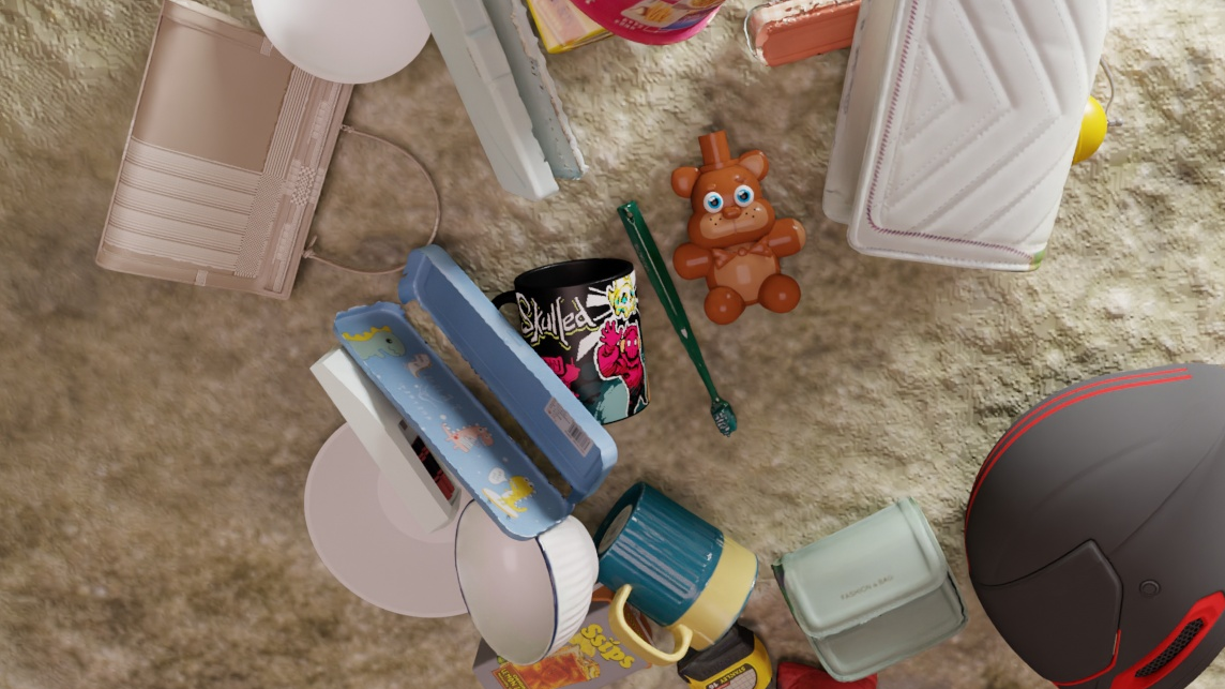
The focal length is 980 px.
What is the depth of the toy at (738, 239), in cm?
67.3
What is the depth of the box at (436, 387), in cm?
64.7
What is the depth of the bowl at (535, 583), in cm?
68.4
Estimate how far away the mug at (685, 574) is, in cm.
71.8
